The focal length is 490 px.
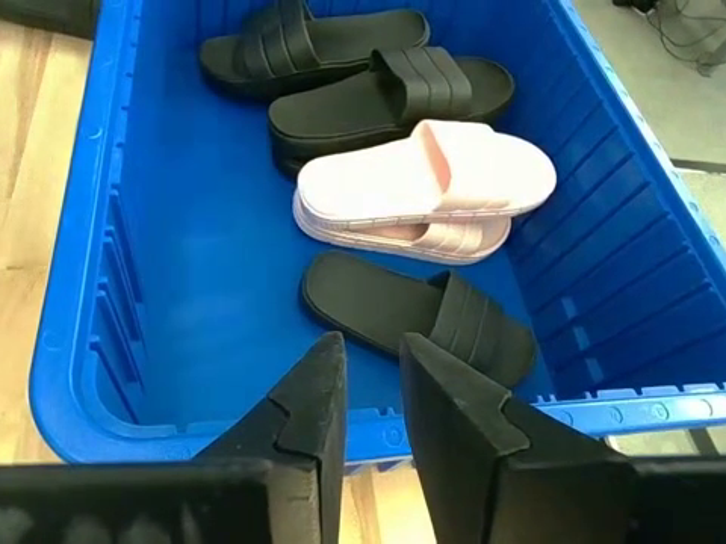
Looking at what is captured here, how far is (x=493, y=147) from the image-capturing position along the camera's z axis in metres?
0.49

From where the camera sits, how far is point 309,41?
0.53 metres

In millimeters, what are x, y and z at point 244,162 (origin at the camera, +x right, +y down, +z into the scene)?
(-135, -124, 550)

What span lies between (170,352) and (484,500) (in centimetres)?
39.3

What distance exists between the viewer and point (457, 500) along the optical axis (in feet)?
0.26

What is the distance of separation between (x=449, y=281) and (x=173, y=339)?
0.25 metres

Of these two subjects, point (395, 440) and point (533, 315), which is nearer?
point (395, 440)

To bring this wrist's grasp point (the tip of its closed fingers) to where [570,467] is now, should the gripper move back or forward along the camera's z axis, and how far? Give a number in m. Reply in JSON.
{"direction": "back", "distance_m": 0.061}

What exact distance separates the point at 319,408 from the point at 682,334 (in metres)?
0.40

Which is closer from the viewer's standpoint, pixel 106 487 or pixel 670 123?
pixel 106 487

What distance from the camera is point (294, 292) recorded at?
48.1 centimetres

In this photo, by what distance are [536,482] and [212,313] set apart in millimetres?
420

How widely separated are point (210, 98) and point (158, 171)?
13.9 centimetres

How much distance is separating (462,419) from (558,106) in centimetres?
51.1

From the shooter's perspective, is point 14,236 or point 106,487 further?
point 14,236

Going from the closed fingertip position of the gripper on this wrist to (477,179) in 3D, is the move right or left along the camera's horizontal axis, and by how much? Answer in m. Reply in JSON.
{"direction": "right", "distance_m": 0.100}

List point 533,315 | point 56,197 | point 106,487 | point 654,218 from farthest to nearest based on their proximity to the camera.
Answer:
point 533,315, point 56,197, point 654,218, point 106,487

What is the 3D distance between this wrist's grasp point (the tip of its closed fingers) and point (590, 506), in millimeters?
66

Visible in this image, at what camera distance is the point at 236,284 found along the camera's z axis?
467mm

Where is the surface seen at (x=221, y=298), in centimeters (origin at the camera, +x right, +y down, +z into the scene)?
(-13.3, 2.5, 45.5)

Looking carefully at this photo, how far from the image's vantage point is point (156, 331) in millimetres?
418

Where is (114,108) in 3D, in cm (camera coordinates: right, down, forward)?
(-15.1, -9.9, 28.8)

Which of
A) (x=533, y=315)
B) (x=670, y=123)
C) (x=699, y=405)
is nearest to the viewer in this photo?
(x=699, y=405)

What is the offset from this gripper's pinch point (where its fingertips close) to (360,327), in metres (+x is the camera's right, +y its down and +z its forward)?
(-0.007, 0.032, 0.340)

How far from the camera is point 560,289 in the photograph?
1.659 ft

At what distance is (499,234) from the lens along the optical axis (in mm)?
543

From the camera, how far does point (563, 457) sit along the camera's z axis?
0.196 feet
